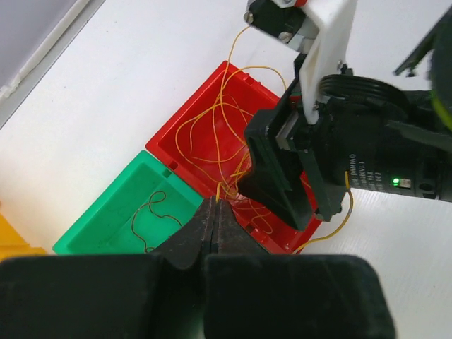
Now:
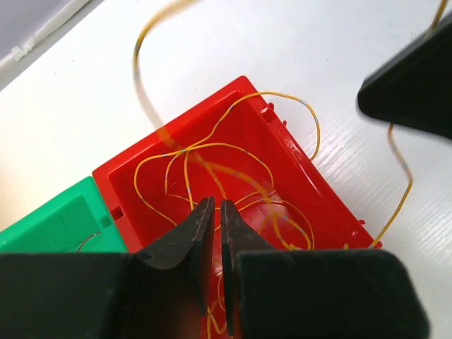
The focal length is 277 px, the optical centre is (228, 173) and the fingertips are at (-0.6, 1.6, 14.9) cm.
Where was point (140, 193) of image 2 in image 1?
[181, 152]
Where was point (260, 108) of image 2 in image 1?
[243, 77]
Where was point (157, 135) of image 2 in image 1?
[185, 106]
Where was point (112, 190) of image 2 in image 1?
[163, 152]
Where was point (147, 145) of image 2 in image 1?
[180, 115]
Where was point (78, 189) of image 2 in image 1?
[138, 160]
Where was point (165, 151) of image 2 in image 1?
[192, 116]
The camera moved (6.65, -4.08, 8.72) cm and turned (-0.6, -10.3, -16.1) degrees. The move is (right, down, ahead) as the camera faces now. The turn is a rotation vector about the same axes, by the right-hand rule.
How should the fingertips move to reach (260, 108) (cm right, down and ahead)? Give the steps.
Same point in image 1: (243, 77)
Lens distortion: small
Corrected for the turn = (243, 77) rotated by (0.6, 10.3, 16.1) degrees = (321, 86)
Disparity in x = 321 - 260 = 61 px
Pixels from centre = 321 - 228 = 93 px
Depth = (focal length × move right - pixels from centre × move ahead) / disparity = (277 × 6.65 - 93 × 8.72) / 61 = (1842.05 - 810.96) / 61 = 1031.09 / 61 = 16.9 cm
Right of the camera = (x - centre x) × depth / focal length = (260 - 228) × 16.9 / 277 = 2.0 cm
Down from the camera = (y - centre y) × depth / focal length = (108 - 173) × 16.9 / 277 = -4.0 cm
Offset = (right, down, depth) - fingertips = (2.0, -4.0, 16.9) - (-0.6, 1.6, 14.9) = (2.6, -5.6, 2.0) cm
Would the fingertips close on that exact spot? no
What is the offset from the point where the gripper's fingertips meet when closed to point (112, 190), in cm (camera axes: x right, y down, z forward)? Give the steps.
Same point in image 1: (163, 152)
Lens distortion: small
Corrected for the turn = (163, 152) rotated by (0.6, 10.3, 16.1) degrees = (222, 140)
Disparity in x = 222 - 112 = 110 px
Pixels from centre = 222 - 228 = -6 px
Depth = (focal length × move right - pixels from centre × move ahead) / disparity = (277 × 6.65 - (-6) × 8.72) / 110 = (1842.05 - (-52.32)) / 110 = 1894.37 / 110 = 17.2 cm
Right of the camera = (x - centre x) × depth / focal length = (112 - 228) × 17.2 / 277 = -7.2 cm
Down from the camera = (y - centre y) × depth / focal length = (190 - 173) × 17.2 / 277 = 1.1 cm
Offset = (right, down, depth) - fingertips = (-7.2, 1.1, 17.2) - (-0.6, 1.6, 14.9) = (-6.6, -0.5, 2.3) cm
Would the fingertips close on that exact spot? no
